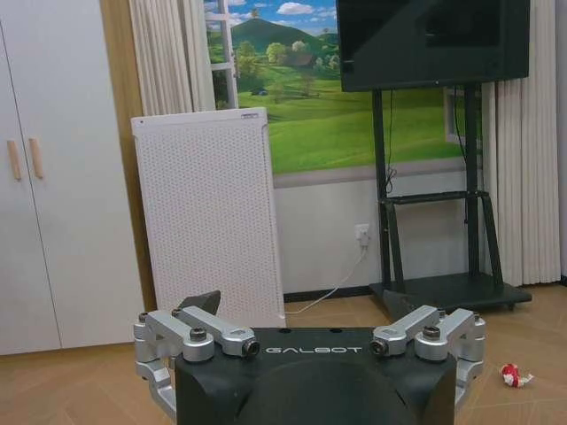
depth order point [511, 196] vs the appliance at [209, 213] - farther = point [511, 196]
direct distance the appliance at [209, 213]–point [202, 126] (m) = 0.37
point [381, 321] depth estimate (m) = 1.77
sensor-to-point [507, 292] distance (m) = 1.76
